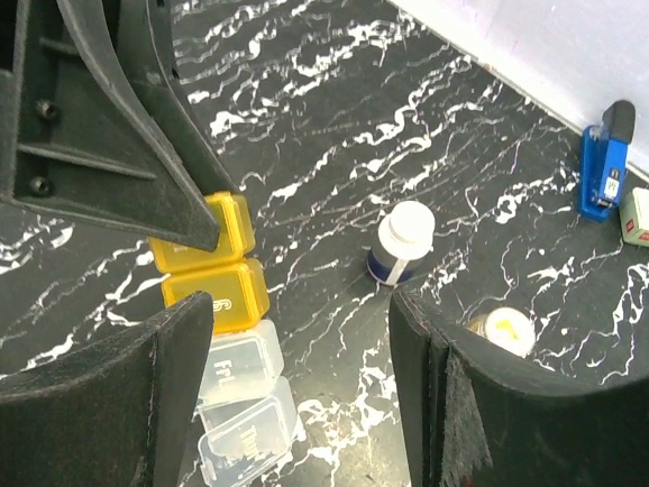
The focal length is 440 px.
the point at [91, 388] distance from lens (millimeters):
69
range to the point at [495, 265] (millimeters):
470
camera-to-point at [451, 207] distance (millimeters):
501
depth to the point at [455, 311] (millimeters):
439
the point at [495, 265] to the point at [451, 207] dist (millimeters):
81
range to the point at [387, 357] (millimeters):
411
the point at [327, 11] depth (from camera) (millimeters):
652
